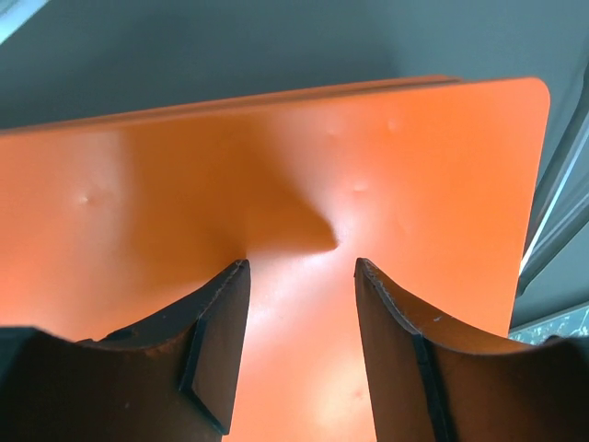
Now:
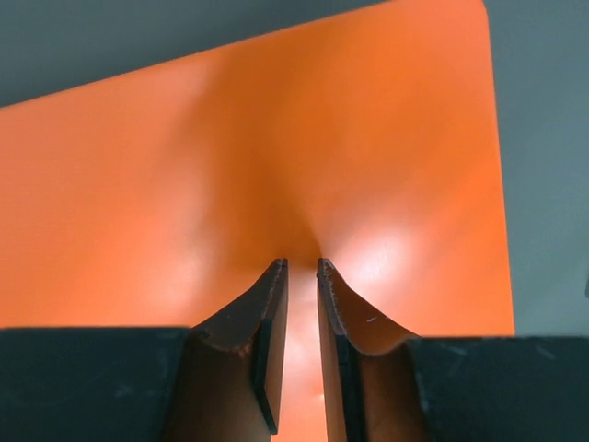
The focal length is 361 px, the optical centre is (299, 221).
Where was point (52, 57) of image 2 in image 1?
[125, 62]
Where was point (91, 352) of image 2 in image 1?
on the gripper
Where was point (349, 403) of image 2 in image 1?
on the gripper
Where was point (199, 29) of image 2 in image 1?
[259, 61]
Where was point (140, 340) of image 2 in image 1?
on the gripper
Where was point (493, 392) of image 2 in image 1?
on the gripper
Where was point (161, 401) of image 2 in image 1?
on the gripper
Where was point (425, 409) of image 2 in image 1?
on the gripper
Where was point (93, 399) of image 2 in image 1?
on the gripper
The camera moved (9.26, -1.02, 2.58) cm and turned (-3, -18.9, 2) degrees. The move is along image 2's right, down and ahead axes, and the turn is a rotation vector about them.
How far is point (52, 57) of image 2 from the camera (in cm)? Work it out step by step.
In image 1: (125, 62)
Lens distortion: small
Corrected for the turn = (125, 62) rotated by (3, 18.9, -2) degrees = (248, 59)
Shift in x = 248 - 52 = 196 px
Pixels from centre = 248 - 299 = -51 px
Depth = (focal length · move right - pixels from centre · move ahead) / shift = (361 · 9.26 - (-51) · 2.58) / 196 = (3342.86 - (-131.58)) / 196 = 3474.44 / 196 = 17.7 cm
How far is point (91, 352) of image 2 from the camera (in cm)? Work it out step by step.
In image 1: it moves with the camera, so can't triangulate
Estimated depth ≈ 3.3 cm
